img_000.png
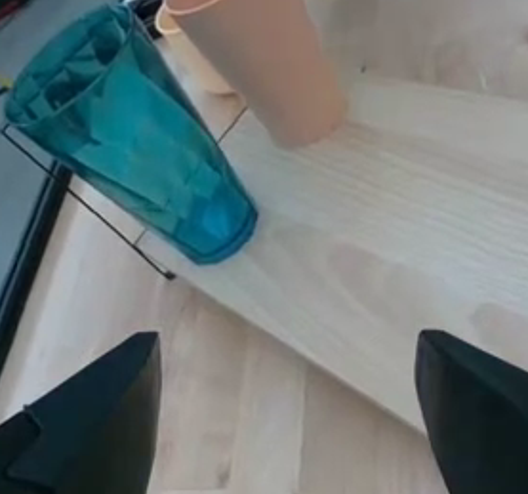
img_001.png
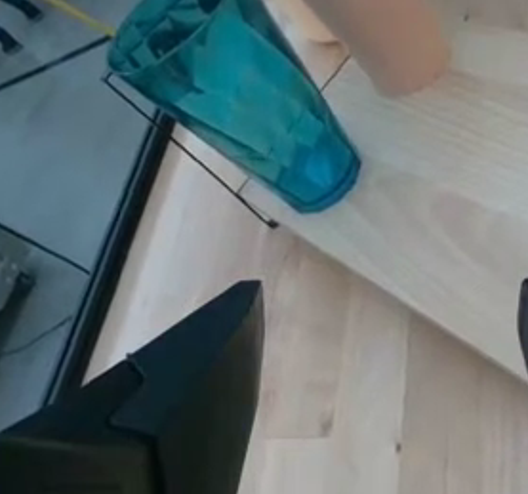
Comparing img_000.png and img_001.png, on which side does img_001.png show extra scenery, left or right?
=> left
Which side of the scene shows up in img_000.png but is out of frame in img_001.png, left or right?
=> right
